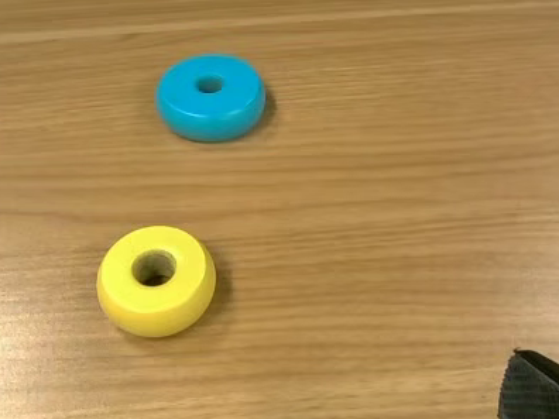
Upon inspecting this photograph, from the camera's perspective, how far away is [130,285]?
0.215 metres

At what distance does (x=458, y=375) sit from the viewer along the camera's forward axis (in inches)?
8.73

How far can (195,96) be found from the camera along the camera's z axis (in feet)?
0.979

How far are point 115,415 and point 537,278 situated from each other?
18.8 centimetres

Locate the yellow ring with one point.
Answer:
(157, 281)

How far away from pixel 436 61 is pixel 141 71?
0.193m

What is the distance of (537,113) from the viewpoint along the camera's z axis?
1.084ft

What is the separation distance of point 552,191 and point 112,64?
0.271m

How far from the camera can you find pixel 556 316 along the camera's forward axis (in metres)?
0.241

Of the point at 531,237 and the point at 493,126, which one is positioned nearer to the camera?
the point at 531,237

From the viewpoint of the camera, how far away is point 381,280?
249 millimetres

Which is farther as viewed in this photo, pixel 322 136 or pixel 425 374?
pixel 322 136

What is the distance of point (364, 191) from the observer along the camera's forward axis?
11.19 inches

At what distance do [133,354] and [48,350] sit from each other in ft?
0.115

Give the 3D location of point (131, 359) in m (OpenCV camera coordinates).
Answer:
(-0.059, 0.060, 0.219)

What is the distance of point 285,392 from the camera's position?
0.213 m

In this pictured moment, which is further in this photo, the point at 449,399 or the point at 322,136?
the point at 322,136

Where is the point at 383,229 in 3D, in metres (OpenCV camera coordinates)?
(0.049, 0.009, 0.268)
